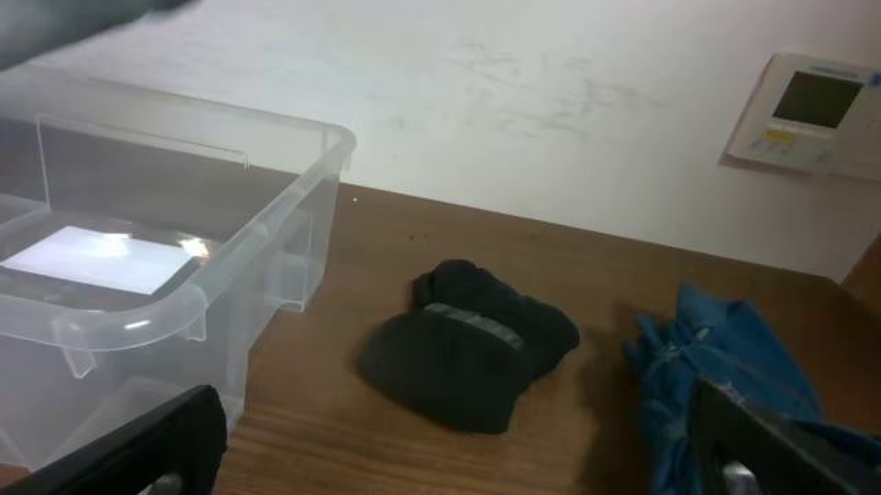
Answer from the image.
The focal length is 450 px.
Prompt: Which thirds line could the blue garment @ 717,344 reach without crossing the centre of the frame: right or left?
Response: right

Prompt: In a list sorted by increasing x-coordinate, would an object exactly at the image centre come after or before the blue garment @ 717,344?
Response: before

